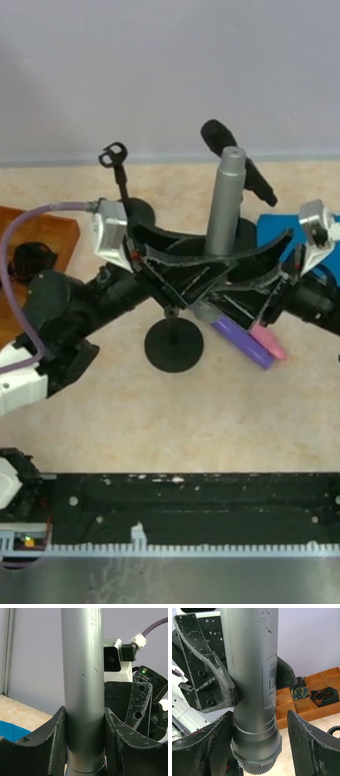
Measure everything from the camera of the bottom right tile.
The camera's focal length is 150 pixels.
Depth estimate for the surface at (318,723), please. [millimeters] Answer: That's 550 mm.
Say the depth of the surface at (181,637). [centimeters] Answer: Approximately 14.1 cm.
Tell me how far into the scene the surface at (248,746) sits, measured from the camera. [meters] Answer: The depth is 0.124 m.
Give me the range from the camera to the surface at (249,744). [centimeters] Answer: That's 12.3 cm.
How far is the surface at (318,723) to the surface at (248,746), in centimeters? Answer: About 49.5 cm apart.
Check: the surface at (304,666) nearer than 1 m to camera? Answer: yes
